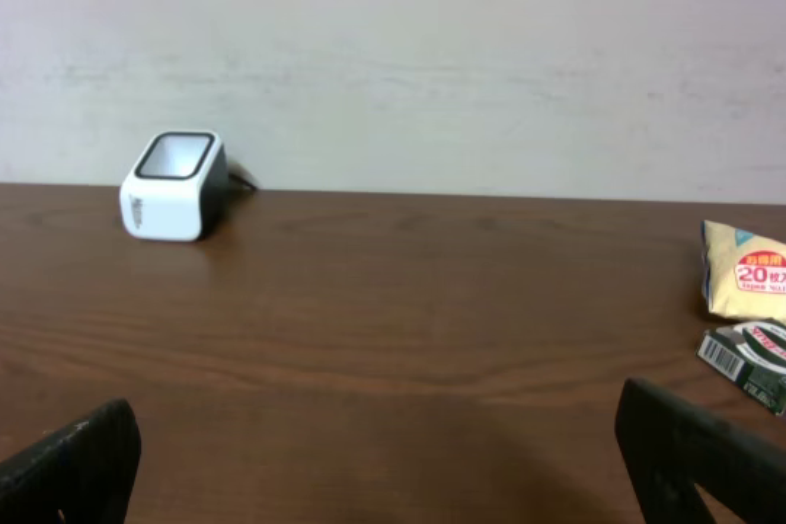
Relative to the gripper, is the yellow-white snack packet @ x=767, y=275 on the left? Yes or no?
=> no
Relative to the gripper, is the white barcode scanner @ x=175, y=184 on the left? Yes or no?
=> yes
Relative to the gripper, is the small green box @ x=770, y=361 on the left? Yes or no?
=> no
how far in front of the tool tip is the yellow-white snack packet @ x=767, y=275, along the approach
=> Around 261 mm forward.
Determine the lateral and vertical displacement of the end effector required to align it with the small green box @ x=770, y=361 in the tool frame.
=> The alignment correction needed for the small green box @ x=770, y=361 in the tool frame is 273 mm right and 122 mm down.
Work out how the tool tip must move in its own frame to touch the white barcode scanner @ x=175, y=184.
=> In the gripper's frame, the offset from the fingertips to the white barcode scanner @ x=175, y=184 is 197 mm left, 59 mm down and 399 mm forward.
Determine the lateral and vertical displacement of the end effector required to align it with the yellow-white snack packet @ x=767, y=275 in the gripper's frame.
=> Move the gripper 317 mm right and 93 mm down.
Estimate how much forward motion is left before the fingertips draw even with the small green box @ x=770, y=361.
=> 189 mm or so.
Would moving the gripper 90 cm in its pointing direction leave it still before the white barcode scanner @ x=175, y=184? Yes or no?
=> no
